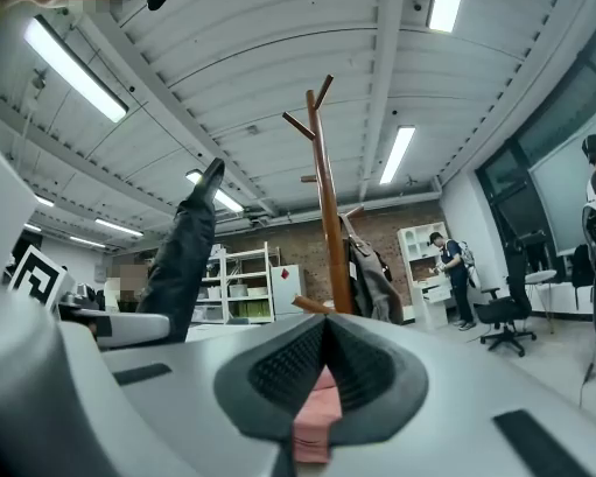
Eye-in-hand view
- the umbrella @ (186, 253) vs the coat rack @ (327, 211) nearer: the umbrella
- pixel (378, 127) distance from viewpoint: 1.57 metres
- distance between the umbrella @ (186, 253) and the coat rack @ (327, 211): 0.22 metres
